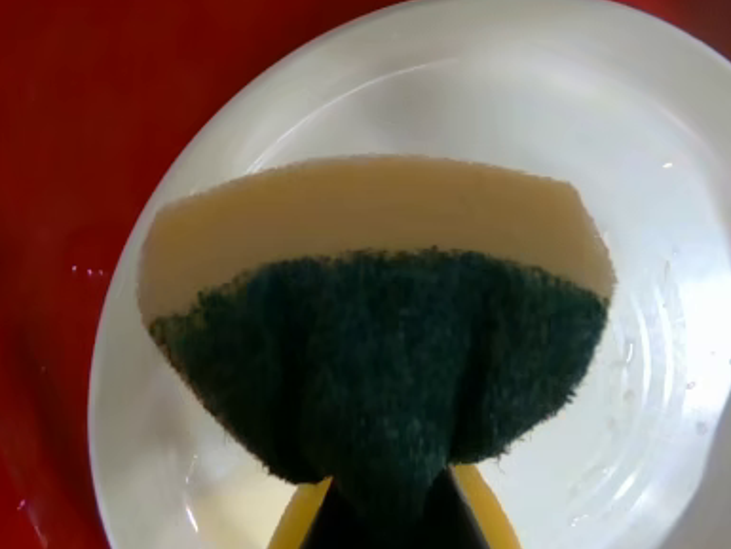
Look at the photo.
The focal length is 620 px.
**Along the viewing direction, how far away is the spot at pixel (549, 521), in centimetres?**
roughly 17 cm

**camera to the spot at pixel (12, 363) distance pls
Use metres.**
roughly 0.14 m

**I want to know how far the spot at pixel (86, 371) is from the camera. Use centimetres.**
roughly 15 cm

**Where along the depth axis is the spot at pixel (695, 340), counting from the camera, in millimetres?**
roughly 166 mm

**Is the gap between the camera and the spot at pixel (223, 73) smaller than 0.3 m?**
yes

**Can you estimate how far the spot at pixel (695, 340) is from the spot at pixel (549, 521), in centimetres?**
roughly 6 cm

